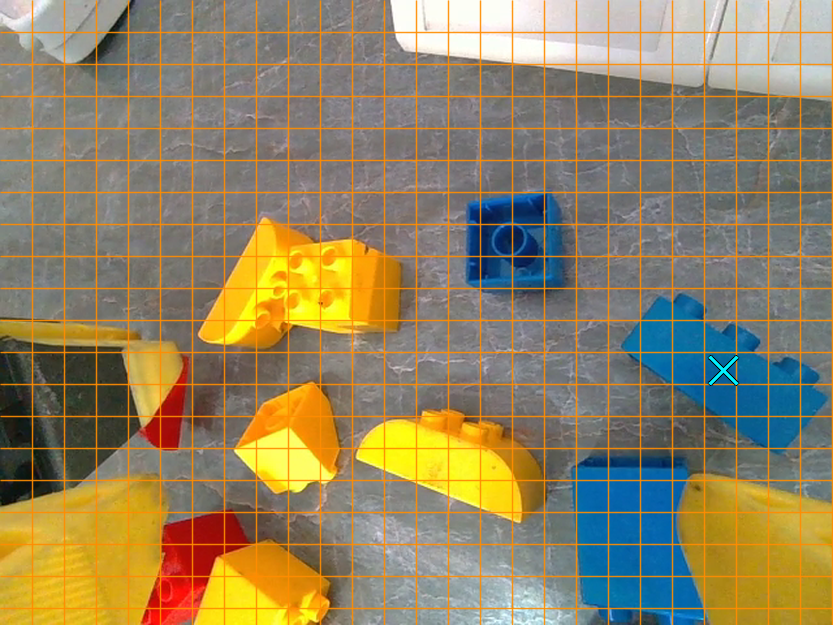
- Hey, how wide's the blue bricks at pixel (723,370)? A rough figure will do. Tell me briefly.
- roughly 24 millimetres
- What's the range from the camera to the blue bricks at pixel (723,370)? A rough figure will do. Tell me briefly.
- Estimated at 138 millimetres.
